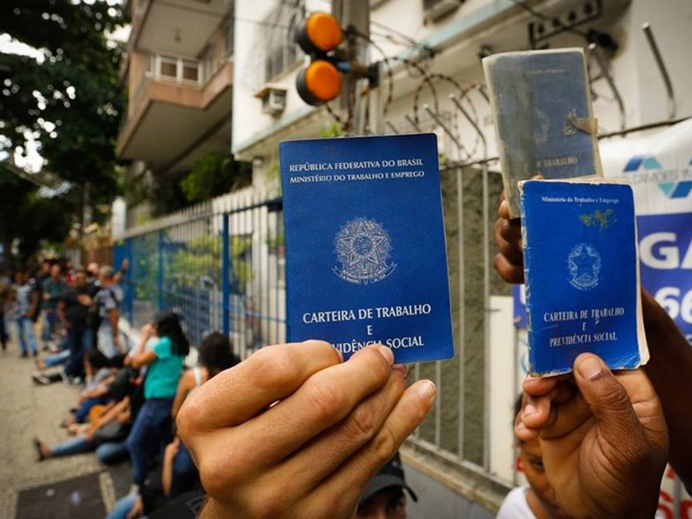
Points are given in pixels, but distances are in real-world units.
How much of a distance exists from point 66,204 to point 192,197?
19.1 metres

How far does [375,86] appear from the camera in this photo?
3403mm

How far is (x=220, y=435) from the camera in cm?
78

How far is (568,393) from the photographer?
1.17 m

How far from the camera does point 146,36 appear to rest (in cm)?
1332

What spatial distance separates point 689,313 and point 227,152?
13.2m

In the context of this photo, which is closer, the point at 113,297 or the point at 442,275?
the point at 442,275

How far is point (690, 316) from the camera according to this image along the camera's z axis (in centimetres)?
208

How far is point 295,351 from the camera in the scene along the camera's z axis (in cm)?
81

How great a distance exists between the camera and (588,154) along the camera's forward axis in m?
1.16

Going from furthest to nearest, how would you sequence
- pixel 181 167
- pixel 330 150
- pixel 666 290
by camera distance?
pixel 181 167 > pixel 666 290 > pixel 330 150

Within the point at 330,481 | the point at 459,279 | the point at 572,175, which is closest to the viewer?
the point at 330,481

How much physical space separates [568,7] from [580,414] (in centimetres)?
363

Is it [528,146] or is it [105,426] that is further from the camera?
[105,426]

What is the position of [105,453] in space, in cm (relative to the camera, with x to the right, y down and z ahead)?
(-234, 189, 478)

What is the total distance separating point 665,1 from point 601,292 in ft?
10.7

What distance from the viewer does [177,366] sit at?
436 centimetres

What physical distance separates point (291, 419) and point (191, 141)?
50.4 feet

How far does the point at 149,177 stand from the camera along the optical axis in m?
18.0

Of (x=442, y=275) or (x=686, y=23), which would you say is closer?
(x=442, y=275)

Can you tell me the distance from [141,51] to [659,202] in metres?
15.9

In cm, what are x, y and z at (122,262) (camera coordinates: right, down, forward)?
(-485, 6, 1065)

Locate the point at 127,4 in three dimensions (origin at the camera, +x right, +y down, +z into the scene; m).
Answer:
(-8.29, -9.72, 18.66)
